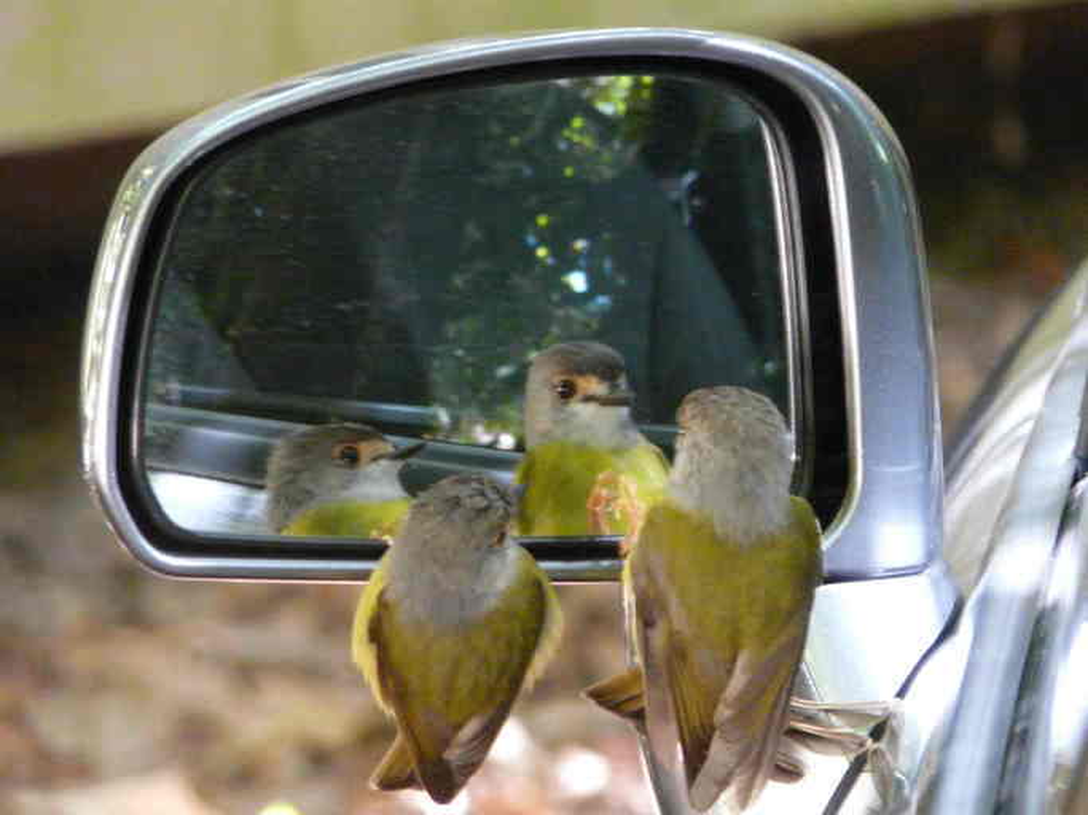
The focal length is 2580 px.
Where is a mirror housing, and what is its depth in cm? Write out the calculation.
Location: (827, 315)
Edge pixels: (88, 322), (923, 290)
Apparent span = √((923 − 88)² + (322 − 290)²) = 836 px
Actual span ≈ 23.5 cm
Distance = focal length × actual span / apparent span = 2580 × 23.5 / 836 = 72.5 cm
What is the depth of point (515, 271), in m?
0.85
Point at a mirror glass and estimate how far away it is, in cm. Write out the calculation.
Location: (461, 274)
Edge pixels: (145, 360), (781, 193)
Apparent span = √((781 − 145)² + (360 − 193)²) = 658 px
Actual span ≈ 20.2 cm
Distance = focal length × actual span / apparent span = 2580 × 20.2 / 658 = 79.2 cm
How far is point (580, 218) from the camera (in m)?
0.88
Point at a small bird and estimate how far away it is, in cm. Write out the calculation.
Location: (451, 632)
Edge pixels: (432, 798), (477, 476)
Apparent span = √((477 − 432)² + (798 − 476)²) = 325 px
Actual span ≈ 7.5 cm
Distance = focal length × actual span / apparent span = 2580 × 7.5 / 325 = 59.5 cm
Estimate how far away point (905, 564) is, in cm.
71.5
